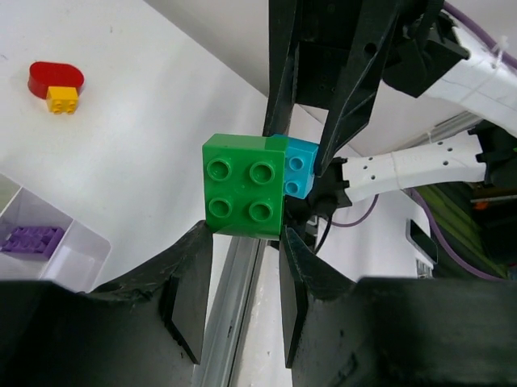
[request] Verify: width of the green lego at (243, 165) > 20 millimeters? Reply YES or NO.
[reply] YES
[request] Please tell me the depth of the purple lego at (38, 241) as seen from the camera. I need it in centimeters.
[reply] roughly 32.2 centimeters
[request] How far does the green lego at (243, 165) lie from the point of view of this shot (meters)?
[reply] roughly 0.120 meters
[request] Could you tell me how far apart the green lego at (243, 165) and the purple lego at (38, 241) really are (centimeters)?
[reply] roughly 30.4 centimeters
